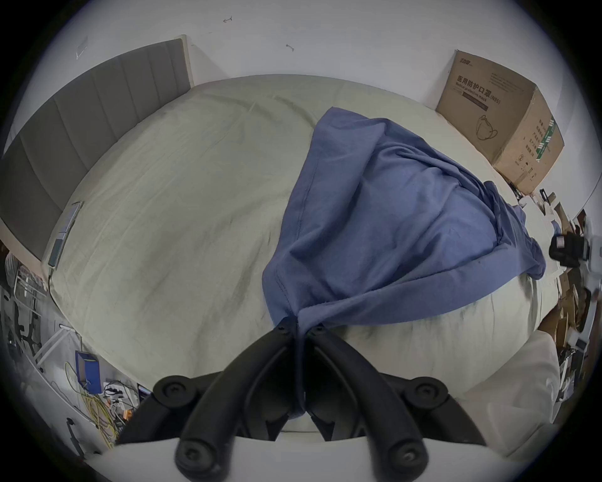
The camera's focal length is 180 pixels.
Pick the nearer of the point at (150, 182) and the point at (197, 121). the point at (150, 182)
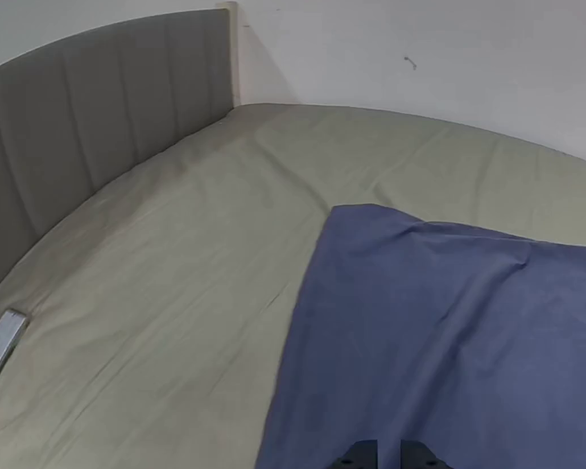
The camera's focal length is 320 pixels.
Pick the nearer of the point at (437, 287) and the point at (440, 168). the point at (437, 287)
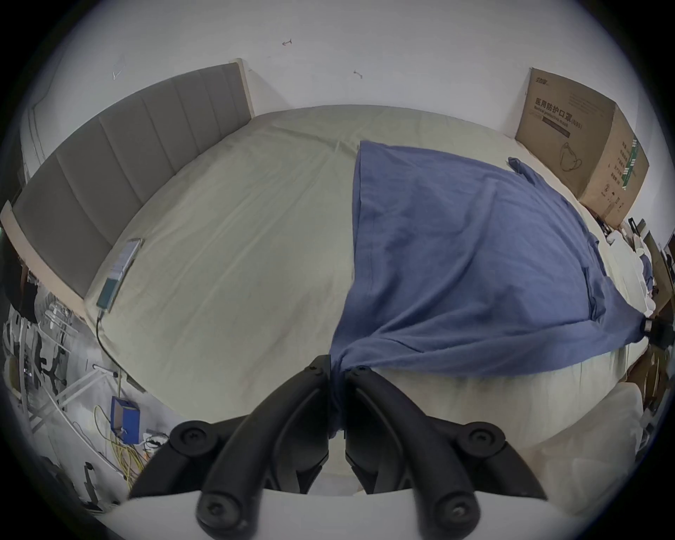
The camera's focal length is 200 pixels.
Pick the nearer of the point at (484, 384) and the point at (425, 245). the point at (484, 384)
